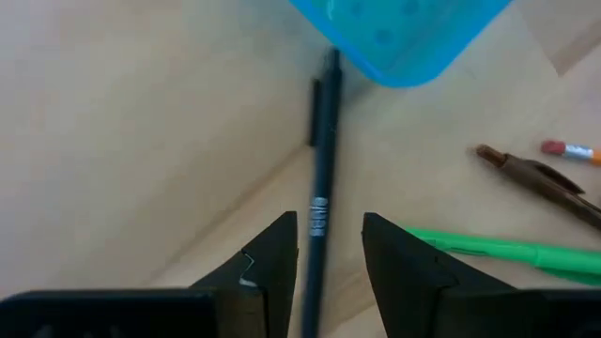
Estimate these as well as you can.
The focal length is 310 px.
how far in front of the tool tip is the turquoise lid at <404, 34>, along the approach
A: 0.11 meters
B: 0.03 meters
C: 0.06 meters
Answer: C: 0.06 meters
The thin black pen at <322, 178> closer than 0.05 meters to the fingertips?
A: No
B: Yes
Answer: B: Yes
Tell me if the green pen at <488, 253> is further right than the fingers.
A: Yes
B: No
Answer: A: Yes
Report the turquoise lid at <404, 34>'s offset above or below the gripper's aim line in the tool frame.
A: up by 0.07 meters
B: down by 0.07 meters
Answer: A: up by 0.07 meters
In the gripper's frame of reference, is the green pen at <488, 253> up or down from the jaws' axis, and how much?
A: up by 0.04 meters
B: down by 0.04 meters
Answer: B: down by 0.04 meters
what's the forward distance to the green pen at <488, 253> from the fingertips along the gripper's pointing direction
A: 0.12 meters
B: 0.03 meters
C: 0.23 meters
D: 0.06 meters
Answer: B: 0.03 meters
